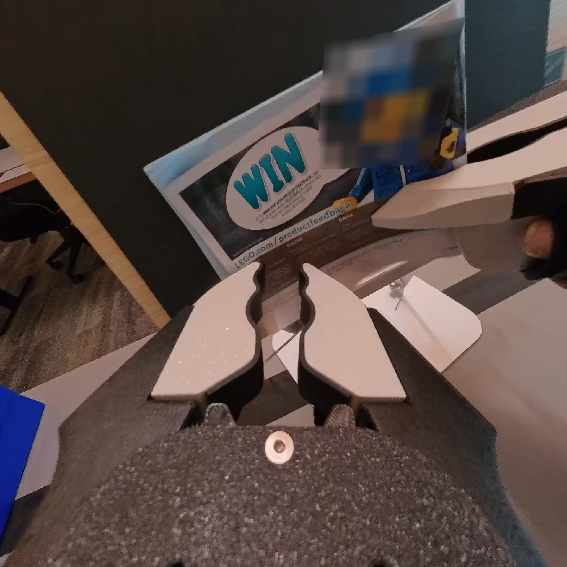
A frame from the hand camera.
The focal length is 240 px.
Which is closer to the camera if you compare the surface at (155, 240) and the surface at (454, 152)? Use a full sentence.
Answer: Of the surface at (155, 240) and the surface at (454, 152), the shallower in depth is the surface at (454, 152).
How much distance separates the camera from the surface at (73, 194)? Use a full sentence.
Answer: The scene depth at the surface at (73, 194) is 0.11m.
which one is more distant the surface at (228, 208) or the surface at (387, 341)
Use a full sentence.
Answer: Ranking the surface at (228, 208) and the surface at (387, 341) by depth, the farther comes out as the surface at (228, 208).
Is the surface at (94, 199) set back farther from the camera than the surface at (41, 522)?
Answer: Yes
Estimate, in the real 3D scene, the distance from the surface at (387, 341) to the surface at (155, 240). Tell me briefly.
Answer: Straight-line distance, the surface at (387, 341) to the surface at (155, 240): 0.12m.
